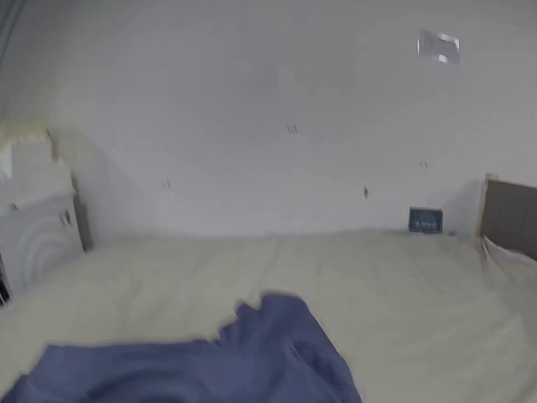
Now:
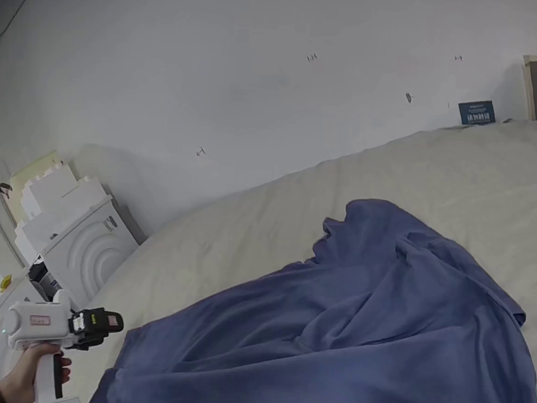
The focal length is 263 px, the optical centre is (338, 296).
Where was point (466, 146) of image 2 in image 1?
[398, 255]
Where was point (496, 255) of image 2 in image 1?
[375, 377]
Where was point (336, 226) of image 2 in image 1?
[245, 314]
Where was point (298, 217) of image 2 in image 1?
[221, 289]
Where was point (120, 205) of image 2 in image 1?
[80, 204]
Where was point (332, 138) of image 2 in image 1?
[286, 213]
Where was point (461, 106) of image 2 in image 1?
[412, 211]
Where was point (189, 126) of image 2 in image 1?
[165, 156]
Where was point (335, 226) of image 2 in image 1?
[244, 312]
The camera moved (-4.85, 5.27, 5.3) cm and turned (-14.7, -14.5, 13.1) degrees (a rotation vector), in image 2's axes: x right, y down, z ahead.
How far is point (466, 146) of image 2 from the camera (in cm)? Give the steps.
Match in image 1: (398, 255)
Lens distortion: too large to triangulate
Estimated depth ≈ 65.6 cm
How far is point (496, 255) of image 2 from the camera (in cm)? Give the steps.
Match in image 1: (375, 377)
Lens distortion: too large to triangulate
Estimated depth ≈ 31.1 cm
